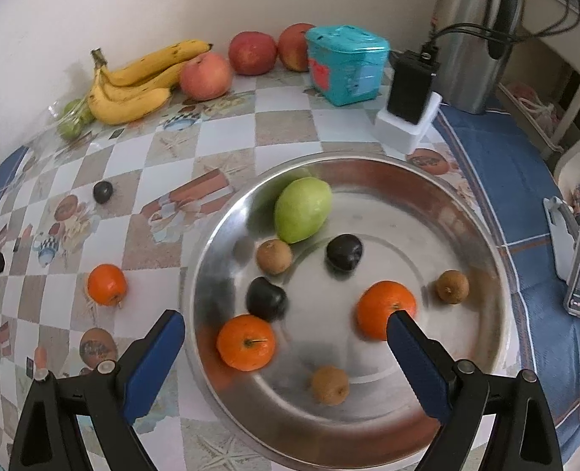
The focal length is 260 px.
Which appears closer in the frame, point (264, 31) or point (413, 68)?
point (413, 68)

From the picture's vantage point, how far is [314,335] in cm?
17.0

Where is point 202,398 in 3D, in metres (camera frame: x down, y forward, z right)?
(0.116, 0.151, -0.062)

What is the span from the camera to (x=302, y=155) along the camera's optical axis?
24.4 cm

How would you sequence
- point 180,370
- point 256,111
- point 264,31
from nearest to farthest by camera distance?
point 180,370
point 256,111
point 264,31

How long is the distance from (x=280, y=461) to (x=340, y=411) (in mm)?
55

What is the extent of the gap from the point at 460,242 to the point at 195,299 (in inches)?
8.06

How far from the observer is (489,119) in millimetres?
277

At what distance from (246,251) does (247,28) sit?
38.1cm

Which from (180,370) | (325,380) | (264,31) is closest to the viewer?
(325,380)

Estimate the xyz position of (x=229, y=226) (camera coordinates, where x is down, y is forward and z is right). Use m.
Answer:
(-0.007, 0.184, -0.044)

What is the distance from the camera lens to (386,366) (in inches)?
6.12

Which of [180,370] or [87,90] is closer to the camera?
[180,370]

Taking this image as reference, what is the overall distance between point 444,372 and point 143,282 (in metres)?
0.219

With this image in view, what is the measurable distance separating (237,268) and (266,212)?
0.158 feet

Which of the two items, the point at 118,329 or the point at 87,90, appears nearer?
the point at 118,329

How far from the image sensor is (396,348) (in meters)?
0.097

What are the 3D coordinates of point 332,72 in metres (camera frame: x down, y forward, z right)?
(-0.180, 0.243, 0.048)

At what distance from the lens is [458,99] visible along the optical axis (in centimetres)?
27.8

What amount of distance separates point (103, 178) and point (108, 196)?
0.046m

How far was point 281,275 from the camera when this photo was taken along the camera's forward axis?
191 millimetres

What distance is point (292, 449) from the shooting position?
0.373 ft

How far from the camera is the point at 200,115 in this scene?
0.288m
